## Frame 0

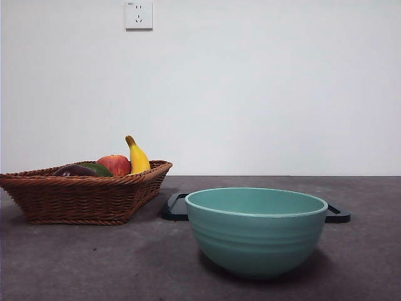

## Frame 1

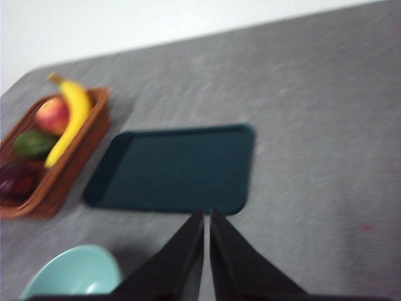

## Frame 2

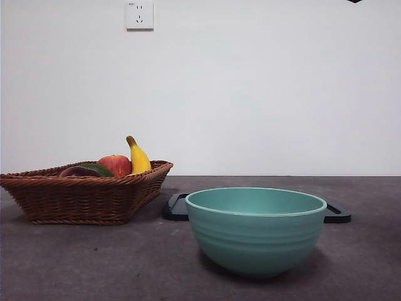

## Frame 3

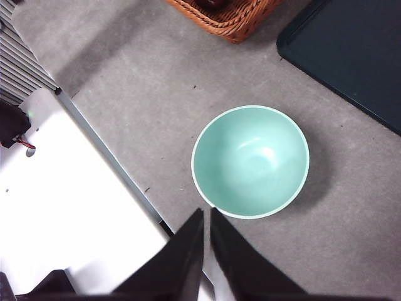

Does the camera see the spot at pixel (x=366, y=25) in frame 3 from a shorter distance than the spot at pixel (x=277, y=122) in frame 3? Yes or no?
no
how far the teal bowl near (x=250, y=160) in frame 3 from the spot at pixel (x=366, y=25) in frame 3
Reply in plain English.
Straight-line distance, the teal bowl near (x=250, y=160) in frame 3 to the spot at pixel (x=366, y=25) in frame 3: 0.220 meters.
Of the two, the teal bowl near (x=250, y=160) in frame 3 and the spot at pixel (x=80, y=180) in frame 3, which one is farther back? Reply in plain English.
Between the teal bowl near (x=250, y=160) in frame 3 and the spot at pixel (x=80, y=180) in frame 3, the object deeper in the scene is the spot at pixel (x=80, y=180) in frame 3.
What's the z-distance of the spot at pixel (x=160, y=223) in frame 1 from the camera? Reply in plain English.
The distance between the lens and the spot at pixel (x=160, y=223) in frame 1 is 0.382 meters.
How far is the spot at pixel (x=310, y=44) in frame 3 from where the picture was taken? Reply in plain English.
From where the picture was taken, the spot at pixel (x=310, y=44) in frame 3 is about 0.364 meters away.
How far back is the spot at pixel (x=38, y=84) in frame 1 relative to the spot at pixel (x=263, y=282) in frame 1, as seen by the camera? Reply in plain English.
Seen from the camera, the spot at pixel (x=38, y=84) in frame 1 lies further off than the spot at pixel (x=263, y=282) in frame 1 by about 0.765 meters.
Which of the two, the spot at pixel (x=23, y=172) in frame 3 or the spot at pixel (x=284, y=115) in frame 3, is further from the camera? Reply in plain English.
For the spot at pixel (x=23, y=172) in frame 3 versus the spot at pixel (x=284, y=115) in frame 3, the deeper object is the spot at pixel (x=23, y=172) in frame 3.
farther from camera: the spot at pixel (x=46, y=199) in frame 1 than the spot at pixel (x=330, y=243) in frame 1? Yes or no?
yes
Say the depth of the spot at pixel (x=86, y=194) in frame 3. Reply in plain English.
Seen from the camera, the spot at pixel (x=86, y=194) in frame 3 lies at a depth of 0.397 meters.
